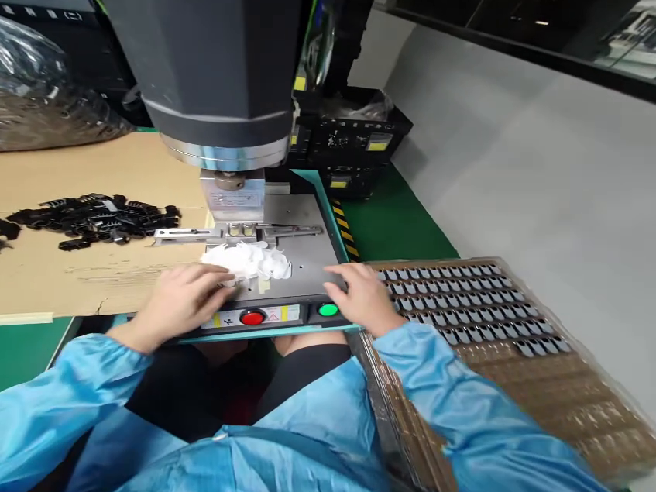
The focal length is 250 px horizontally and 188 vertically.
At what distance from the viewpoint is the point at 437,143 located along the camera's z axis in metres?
1.955

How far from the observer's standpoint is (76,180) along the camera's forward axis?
68.6cm

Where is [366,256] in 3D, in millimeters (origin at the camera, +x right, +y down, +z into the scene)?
(251, 91, 1689)

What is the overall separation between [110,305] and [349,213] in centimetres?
169.0

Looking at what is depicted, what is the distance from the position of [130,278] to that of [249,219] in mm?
256

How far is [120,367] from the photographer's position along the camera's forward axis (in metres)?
0.255

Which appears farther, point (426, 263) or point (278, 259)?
point (426, 263)

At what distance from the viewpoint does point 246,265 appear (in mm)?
447

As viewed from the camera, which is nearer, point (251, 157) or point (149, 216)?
point (251, 157)

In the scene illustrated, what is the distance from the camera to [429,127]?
191.4 cm

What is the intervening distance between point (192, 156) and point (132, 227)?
0.305 meters

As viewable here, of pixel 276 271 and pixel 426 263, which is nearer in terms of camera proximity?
pixel 276 271

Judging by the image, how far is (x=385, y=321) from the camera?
1.307ft

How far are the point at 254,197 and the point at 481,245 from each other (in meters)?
2.148

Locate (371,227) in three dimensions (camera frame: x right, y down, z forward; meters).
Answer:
(0.323, -0.194, 1.925)

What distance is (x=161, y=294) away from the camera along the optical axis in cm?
31.4

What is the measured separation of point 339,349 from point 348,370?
71mm

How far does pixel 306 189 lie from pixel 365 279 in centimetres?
39.0

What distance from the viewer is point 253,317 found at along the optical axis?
443 millimetres

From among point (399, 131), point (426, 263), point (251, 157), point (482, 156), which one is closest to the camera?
point (251, 157)

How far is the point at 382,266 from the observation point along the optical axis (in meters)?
0.733

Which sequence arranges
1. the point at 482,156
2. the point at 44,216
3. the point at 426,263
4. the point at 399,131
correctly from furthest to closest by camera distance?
the point at 482,156 > the point at 399,131 > the point at 426,263 > the point at 44,216

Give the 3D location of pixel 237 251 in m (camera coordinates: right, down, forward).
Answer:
(-0.179, 0.014, 0.467)
